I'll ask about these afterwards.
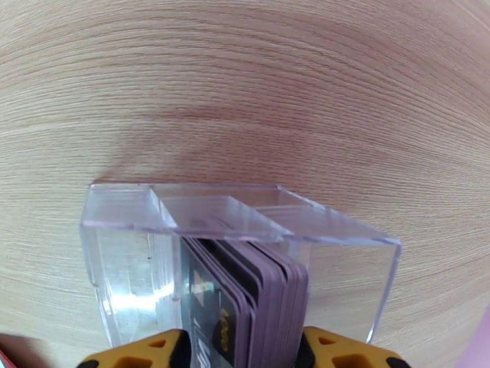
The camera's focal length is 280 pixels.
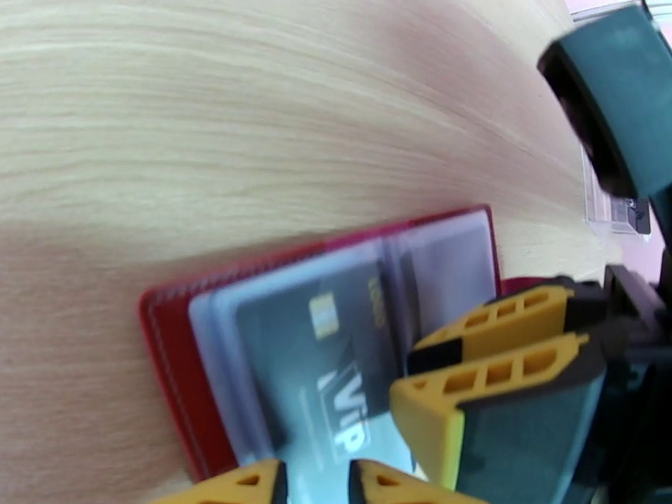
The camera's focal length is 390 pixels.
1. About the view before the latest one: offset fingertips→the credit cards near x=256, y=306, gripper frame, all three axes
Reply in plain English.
It's 0.1 inches to the right, 1.3 inches up and 0.4 inches back.
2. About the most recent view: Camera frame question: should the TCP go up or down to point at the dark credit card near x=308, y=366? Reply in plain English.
Head up to aim at the dark credit card near x=308, y=366.
